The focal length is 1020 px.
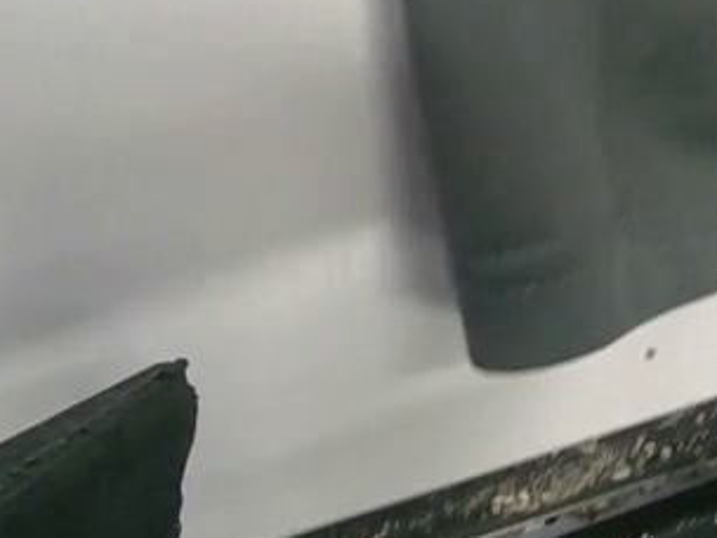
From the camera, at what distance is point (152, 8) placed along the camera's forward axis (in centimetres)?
15.6

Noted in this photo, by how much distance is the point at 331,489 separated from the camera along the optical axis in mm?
203

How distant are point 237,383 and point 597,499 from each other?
9.5 cm

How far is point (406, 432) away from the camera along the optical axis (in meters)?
0.203

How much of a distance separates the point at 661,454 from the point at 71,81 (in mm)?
153

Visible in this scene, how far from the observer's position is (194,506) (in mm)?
196

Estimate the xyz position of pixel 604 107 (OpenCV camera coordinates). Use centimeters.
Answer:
(4.5, -3.0, 18.0)

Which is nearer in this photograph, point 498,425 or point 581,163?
point 581,163

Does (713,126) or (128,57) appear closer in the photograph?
(128,57)

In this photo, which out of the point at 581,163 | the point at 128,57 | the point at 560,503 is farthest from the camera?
the point at 560,503

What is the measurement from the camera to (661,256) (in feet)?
0.635

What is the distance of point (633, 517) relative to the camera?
0.783 ft

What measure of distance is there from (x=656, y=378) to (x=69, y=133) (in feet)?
0.427

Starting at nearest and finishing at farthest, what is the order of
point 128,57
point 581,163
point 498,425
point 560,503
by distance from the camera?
1. point 128,57
2. point 581,163
3. point 498,425
4. point 560,503

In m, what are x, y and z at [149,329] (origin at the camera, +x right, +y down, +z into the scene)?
(-0.033, 0.010, 0.178)

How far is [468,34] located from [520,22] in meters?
0.010

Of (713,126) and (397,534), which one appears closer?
(713,126)

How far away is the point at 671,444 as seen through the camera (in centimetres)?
23.1

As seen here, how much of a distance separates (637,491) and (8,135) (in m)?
0.158

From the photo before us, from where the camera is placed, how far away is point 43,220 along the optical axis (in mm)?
165

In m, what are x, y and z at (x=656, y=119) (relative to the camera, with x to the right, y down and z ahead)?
(0.056, -0.028, 0.183)

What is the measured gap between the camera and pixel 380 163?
0.580ft

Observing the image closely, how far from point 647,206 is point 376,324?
5.7 centimetres
